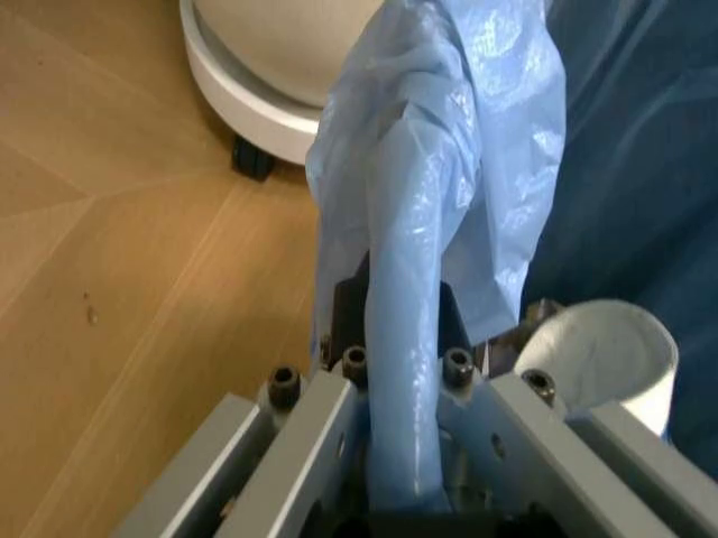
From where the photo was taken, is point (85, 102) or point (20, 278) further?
point (85, 102)

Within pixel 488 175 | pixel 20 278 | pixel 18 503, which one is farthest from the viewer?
pixel 20 278

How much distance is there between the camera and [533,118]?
12.4 centimetres

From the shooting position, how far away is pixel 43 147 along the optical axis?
18.63 inches

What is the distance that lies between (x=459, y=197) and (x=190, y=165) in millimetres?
480

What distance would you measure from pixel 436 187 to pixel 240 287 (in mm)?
390

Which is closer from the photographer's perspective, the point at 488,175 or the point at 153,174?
the point at 488,175

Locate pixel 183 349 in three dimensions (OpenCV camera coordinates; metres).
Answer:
(-0.198, 0.065, 0.413)

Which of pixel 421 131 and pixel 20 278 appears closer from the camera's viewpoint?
pixel 421 131

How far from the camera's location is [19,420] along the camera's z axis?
363mm

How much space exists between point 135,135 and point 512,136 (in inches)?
21.09

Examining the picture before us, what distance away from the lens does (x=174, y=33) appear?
1.906ft

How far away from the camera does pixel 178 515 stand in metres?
0.064

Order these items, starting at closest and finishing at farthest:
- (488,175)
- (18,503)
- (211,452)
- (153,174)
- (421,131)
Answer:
(211,452) < (421,131) < (488,175) < (18,503) < (153,174)

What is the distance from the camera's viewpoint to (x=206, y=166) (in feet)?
1.649

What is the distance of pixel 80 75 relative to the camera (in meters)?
0.522

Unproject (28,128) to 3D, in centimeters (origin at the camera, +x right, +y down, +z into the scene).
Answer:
(-43.6, -14.4, 47.9)

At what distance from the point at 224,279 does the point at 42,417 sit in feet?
0.672

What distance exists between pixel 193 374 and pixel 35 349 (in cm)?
16.6

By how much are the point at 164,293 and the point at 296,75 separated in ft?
0.804

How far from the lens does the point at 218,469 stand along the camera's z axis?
0.239 ft

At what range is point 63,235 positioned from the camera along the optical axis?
436 millimetres

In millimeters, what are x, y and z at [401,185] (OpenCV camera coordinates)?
(11, -17, 96)
